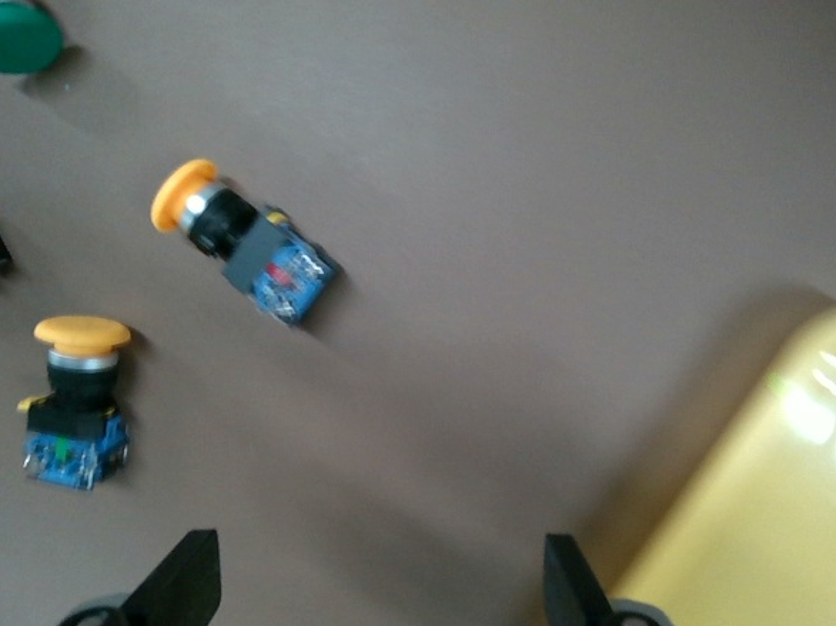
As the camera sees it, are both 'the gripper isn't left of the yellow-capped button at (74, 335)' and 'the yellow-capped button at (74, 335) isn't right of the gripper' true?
yes
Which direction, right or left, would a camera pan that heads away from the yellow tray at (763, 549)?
left
